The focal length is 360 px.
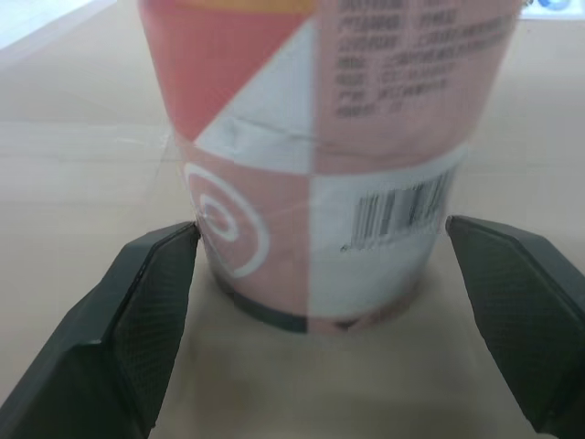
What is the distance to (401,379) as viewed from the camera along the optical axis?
8.5 cm

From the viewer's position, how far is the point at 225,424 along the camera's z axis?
0.079 metres

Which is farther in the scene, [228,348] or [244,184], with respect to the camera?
[228,348]

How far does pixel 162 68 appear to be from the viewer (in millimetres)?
65

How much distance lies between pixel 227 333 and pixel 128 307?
4.0 cm

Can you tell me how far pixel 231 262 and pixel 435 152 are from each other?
0.165 feet

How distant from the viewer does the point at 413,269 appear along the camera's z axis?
8.9 centimetres

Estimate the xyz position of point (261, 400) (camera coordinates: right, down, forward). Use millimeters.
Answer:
(-8, 42, 83)

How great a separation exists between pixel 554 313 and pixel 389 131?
0.137 ft

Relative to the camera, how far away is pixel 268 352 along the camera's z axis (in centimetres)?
9.2

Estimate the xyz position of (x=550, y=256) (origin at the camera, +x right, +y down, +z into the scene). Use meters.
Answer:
(0.049, 0.007, 0.068)

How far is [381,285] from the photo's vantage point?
3.37 inches

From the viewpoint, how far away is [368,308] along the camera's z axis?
0.091 meters

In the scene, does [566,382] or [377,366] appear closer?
[566,382]

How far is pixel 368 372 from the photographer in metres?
0.087

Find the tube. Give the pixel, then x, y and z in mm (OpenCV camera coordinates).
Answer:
(320, 155), at (5, -11, 63)
